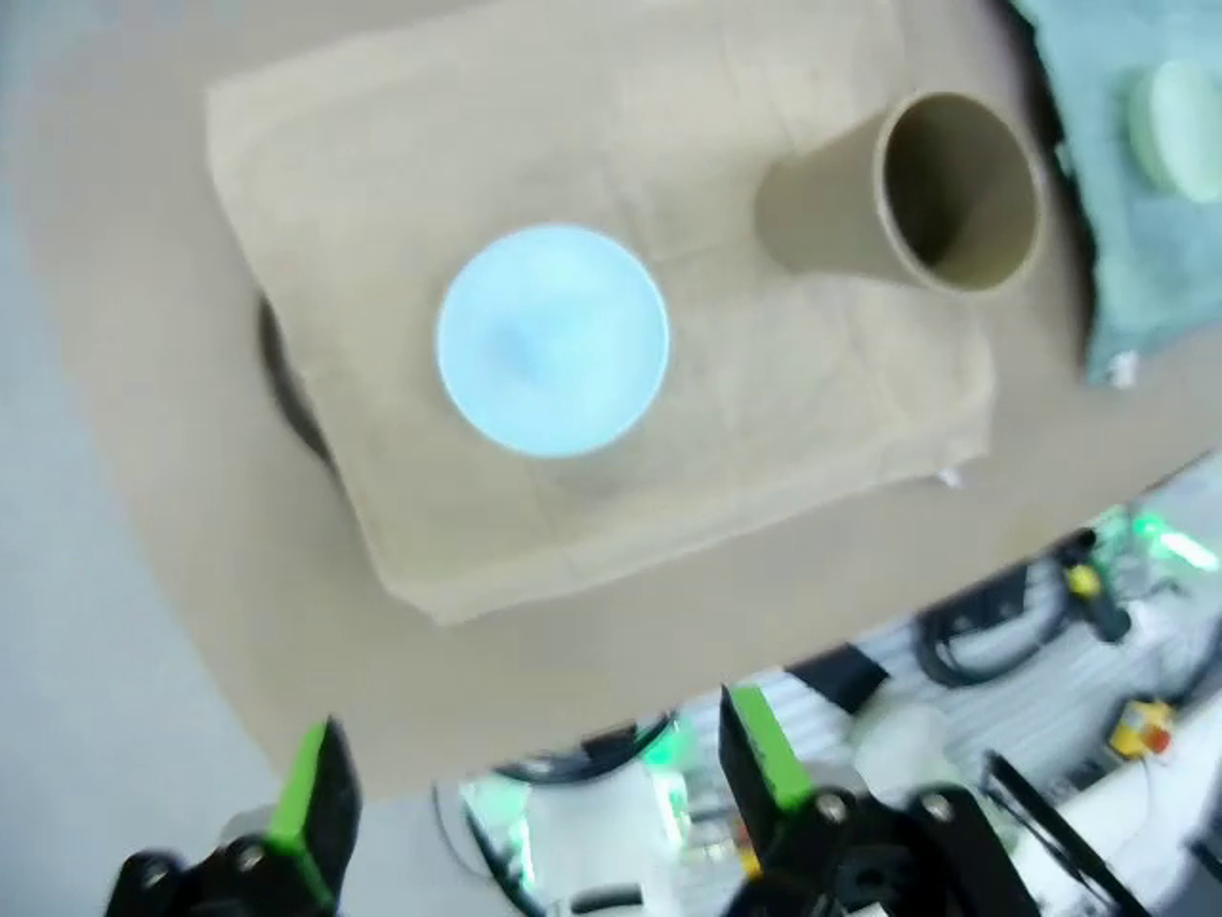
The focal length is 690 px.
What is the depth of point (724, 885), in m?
0.723
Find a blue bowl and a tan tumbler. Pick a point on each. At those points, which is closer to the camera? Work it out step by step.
Blue bowl: at (552, 341), depth ~ 34.9 cm
Tan tumbler: at (917, 190), depth ~ 30.0 cm
Compare the depths: 30.0 < 34.9
Answer: tan tumbler
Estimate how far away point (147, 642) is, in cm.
110.1
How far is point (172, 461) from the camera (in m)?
0.382
